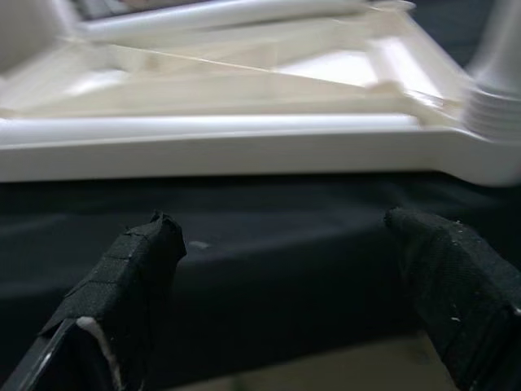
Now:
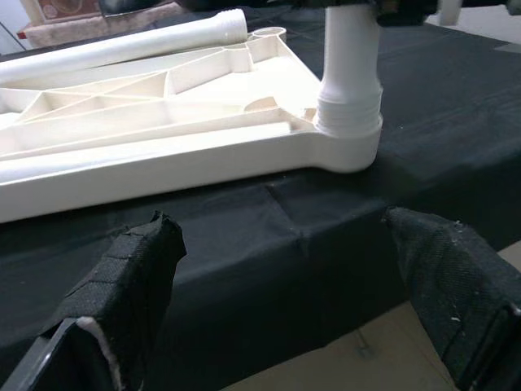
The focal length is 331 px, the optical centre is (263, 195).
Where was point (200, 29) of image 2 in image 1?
out of view
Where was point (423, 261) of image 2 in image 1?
on the gripper
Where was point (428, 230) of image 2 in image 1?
on the gripper
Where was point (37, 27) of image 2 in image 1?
out of view
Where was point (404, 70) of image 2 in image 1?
out of view
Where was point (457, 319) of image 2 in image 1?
on the gripper
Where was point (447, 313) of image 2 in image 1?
on the gripper
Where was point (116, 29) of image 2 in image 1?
out of view
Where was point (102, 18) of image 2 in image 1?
out of view
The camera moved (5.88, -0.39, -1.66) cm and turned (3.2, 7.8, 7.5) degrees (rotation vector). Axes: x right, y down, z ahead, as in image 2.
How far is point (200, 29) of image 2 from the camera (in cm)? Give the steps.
Same point in image 1: out of view, so can't triangulate
Depth by eye ≈ 44.7 cm
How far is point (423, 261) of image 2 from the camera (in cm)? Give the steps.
Same point in image 1: it moves with the camera, so can't triangulate
Depth by eye ≈ 8.3 cm
